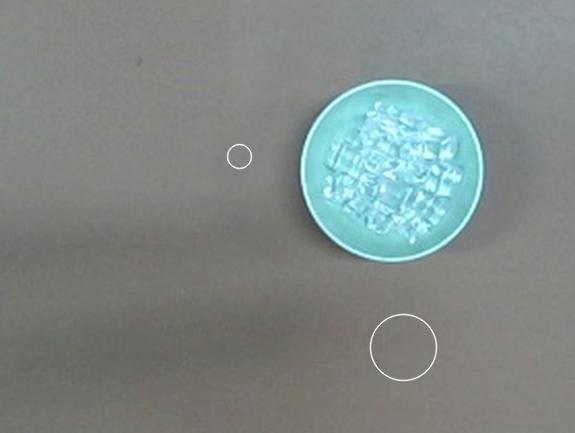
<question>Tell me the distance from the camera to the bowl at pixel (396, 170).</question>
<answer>Around 24.0 in</answer>
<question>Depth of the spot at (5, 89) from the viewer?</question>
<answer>Around 26.0 in</answer>
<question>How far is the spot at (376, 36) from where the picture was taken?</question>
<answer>Around 24.4 in</answer>
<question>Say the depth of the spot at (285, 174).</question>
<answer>Around 25.3 in</answer>
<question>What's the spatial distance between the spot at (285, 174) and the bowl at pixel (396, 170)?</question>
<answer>Around 3.6 in</answer>
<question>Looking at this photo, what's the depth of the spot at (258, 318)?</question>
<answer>Around 26.2 in</answer>
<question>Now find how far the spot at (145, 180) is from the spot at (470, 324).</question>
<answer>Around 11.4 in</answer>
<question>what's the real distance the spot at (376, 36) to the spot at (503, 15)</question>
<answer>Around 4.0 in</answer>
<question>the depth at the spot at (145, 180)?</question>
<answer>Around 25.9 in</answer>
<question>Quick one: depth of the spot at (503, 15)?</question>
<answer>Around 23.8 in</answer>
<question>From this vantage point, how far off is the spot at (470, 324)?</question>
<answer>Around 25.3 in</answer>
